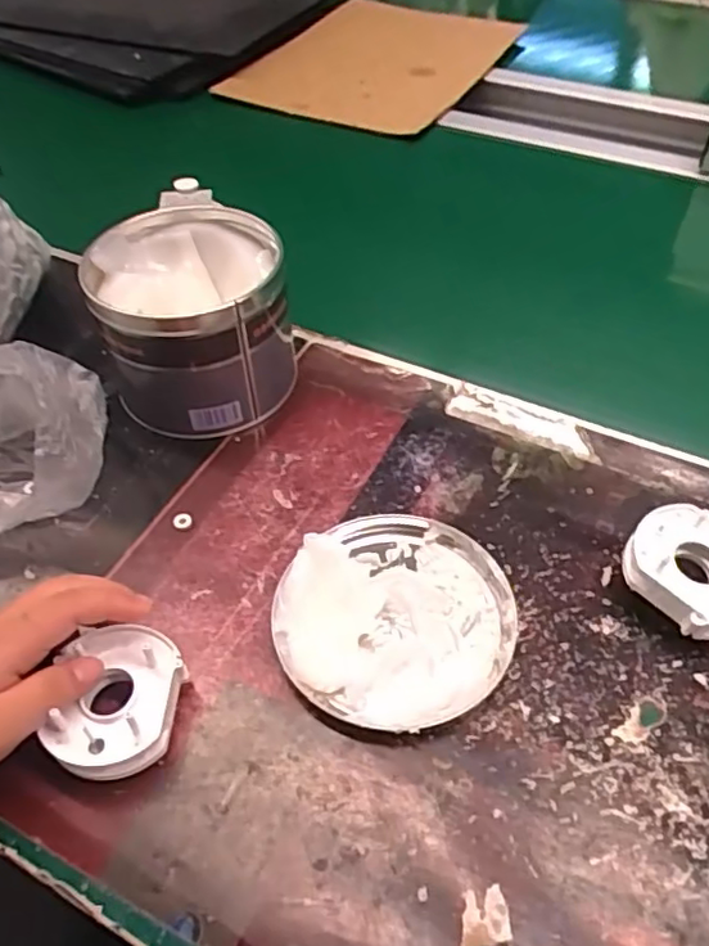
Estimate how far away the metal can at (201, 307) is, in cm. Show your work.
Edge pixels: (187, 176), (187, 439)
Physical size ~ 18.2 cm
Size in the image = 439 - 176 = 263 px
Focal length ~ 740 px
Depth = focal length * physical size / size in the image = 740 * 18.2 / 263 = 51.2 cm
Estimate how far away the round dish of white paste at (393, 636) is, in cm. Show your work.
Edge pixels: (269, 624), (518, 624)
Physical size ~ 13.4 cm
Size in the image = 518 - 269 = 249 px
Depth = focal length * physical size / size in the image = 740 * 13.4 / 249 = 39.8 cm
